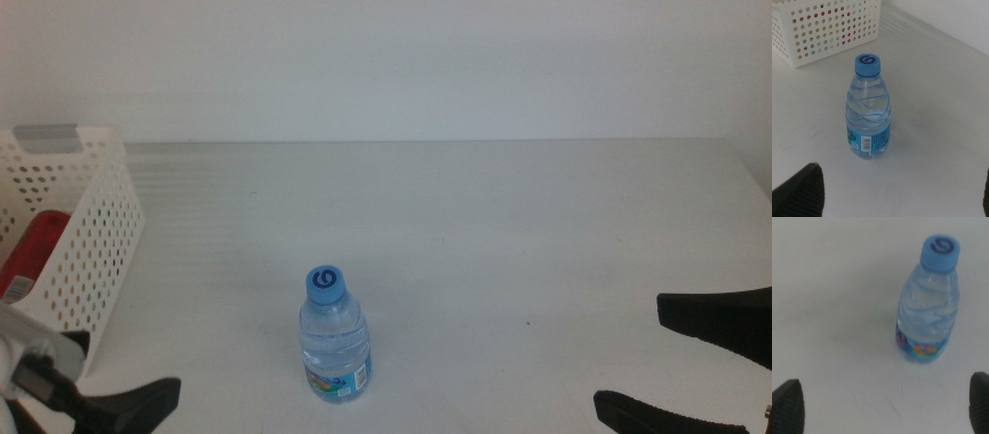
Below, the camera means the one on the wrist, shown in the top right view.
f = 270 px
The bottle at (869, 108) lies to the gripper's left.
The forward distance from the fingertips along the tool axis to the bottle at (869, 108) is 22.7 centimeters.
